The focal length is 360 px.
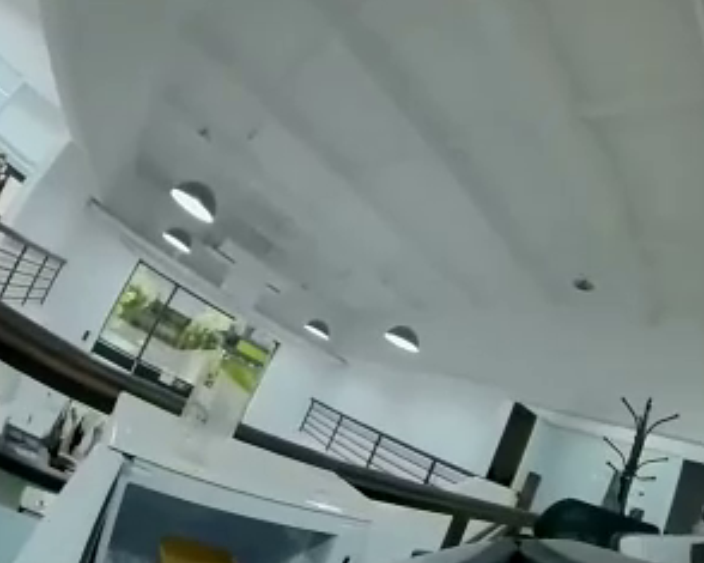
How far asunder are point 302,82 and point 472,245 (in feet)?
8.696

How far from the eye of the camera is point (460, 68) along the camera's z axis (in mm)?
2723

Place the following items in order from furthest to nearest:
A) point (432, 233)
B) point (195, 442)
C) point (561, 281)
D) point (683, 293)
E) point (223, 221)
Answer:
point (223, 221), point (432, 233), point (561, 281), point (683, 293), point (195, 442)

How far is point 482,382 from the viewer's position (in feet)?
16.452

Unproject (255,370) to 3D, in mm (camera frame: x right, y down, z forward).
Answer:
(-126, 107, 479)

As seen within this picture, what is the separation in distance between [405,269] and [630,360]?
3.579 meters

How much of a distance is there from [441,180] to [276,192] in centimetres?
260.5

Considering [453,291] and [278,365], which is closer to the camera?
[453,291]

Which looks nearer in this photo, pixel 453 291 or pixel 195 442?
pixel 195 442

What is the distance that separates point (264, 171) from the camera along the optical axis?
5.273 metres

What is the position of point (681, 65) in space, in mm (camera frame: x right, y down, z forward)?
(1771, -1487, 1512)

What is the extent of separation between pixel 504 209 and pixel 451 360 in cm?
289.5

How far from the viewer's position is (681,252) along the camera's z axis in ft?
8.129

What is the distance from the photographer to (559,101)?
2376 mm

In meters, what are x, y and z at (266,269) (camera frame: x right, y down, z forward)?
(-1.538, -0.229, 7.122)

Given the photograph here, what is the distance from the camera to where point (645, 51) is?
1.636 metres

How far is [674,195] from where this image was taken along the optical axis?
2.170 meters

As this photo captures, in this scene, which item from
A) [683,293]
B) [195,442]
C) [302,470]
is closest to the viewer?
[195,442]

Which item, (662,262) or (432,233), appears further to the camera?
(432,233)

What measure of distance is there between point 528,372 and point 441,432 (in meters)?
1.770

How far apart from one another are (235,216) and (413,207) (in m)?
3.483

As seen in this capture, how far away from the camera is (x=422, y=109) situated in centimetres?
330.7

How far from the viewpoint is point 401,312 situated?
7009 mm
